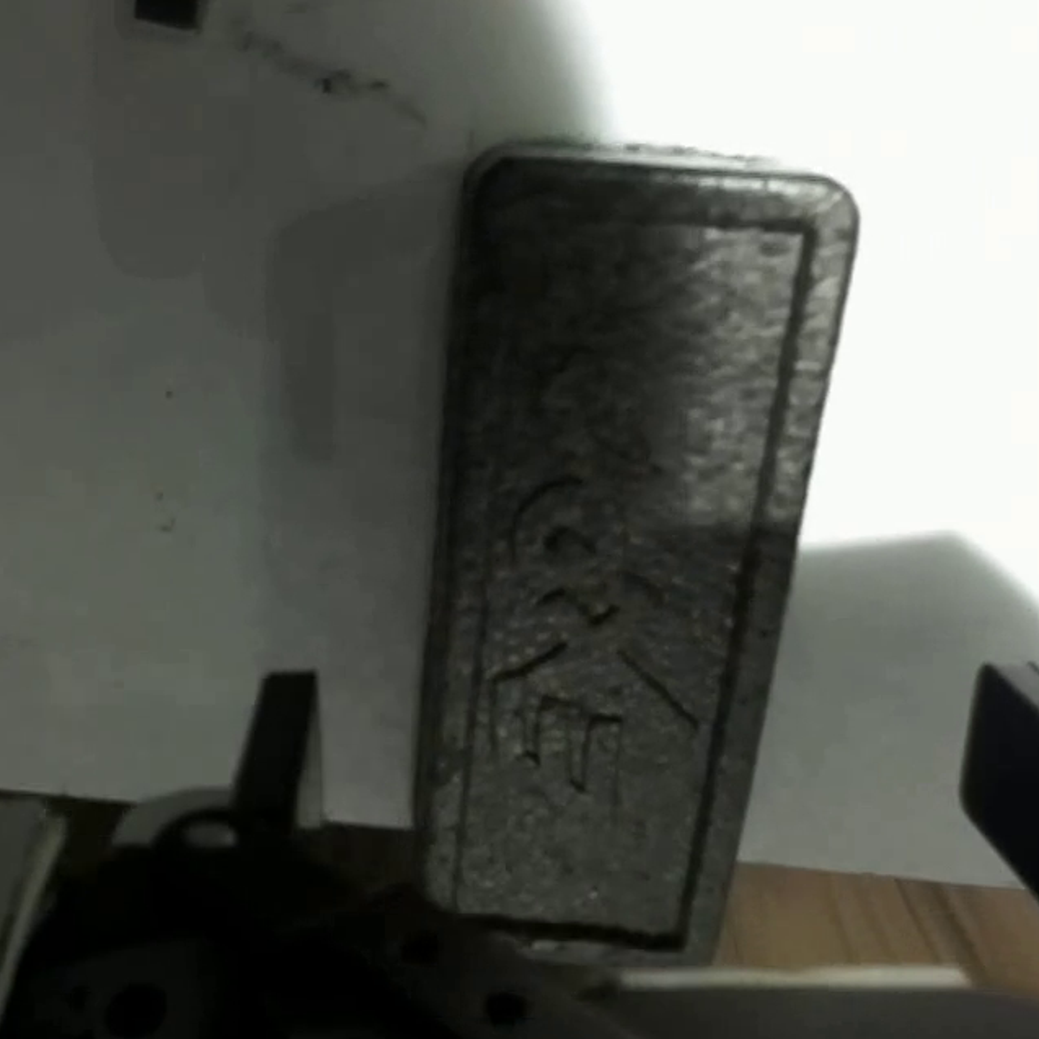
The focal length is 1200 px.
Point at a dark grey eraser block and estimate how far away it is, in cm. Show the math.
Location: (617, 491)
Opposite edges: (570, 942), (667, 152)
Size in the image = √((667 − 570)² + (942 − 152)²) = 796 px
Real size ≈ 12.7 cm
Distance = focal length × real size / size in the image = 1200 × 12.7 / 796 = 19.1 cm
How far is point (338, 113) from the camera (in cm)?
18.1
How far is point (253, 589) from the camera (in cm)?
20.6
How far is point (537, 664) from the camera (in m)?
0.191
